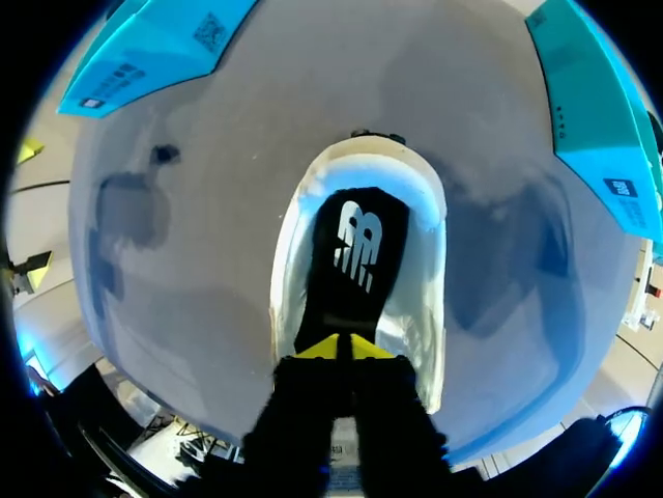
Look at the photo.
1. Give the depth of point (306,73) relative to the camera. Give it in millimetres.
Approximately 149 millimetres.
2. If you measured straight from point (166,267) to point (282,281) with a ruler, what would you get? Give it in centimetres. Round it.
It's about 21 centimetres.
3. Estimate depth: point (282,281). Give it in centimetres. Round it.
I'd estimate 10 centimetres.
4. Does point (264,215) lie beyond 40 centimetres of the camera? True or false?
False
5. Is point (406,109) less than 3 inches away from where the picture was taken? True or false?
False
